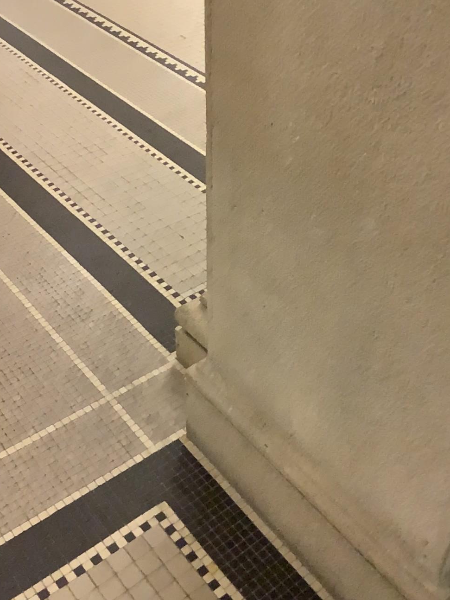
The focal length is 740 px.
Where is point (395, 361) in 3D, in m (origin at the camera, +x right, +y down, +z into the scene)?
(0.25, 0.09, 1.09)

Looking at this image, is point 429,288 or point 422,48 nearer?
point 422,48

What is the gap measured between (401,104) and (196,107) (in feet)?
7.51

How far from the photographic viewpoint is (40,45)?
3.60 meters

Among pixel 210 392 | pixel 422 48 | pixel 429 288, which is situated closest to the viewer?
pixel 422 48

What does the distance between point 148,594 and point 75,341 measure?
0.76 m

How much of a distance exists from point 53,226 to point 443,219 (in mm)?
1749

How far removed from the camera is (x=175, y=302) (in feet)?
6.79

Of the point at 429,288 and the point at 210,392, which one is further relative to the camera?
the point at 210,392

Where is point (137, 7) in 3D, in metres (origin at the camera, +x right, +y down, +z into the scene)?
(-0.48, -1.61, 4.01)

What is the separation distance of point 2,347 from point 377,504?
1148 mm

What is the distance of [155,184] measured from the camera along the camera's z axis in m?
2.64

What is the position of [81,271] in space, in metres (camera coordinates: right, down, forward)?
(-0.44, -0.09, 2.25)

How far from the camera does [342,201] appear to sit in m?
1.04

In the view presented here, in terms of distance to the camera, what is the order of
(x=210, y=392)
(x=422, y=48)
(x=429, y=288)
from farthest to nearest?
(x=210, y=392) > (x=429, y=288) > (x=422, y=48)

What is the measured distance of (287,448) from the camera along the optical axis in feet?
4.72

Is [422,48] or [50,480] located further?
[50,480]

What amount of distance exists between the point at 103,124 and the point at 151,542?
188 centimetres

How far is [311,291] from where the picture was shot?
1189 millimetres

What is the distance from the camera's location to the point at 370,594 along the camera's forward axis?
1.37 metres

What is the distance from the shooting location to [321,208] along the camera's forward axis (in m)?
1.08

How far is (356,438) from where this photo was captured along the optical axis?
125cm

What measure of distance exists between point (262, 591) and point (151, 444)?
437mm
